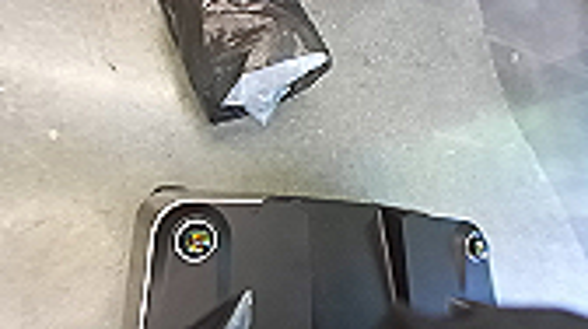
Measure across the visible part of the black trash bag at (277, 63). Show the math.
Physical size ≈ 28.8 cm
Edges: (187, 63), (330, 63)
Apparent size = 330 - 187 = 143 px
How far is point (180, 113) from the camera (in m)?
0.717
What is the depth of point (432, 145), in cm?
106.0
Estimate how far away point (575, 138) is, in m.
1.386
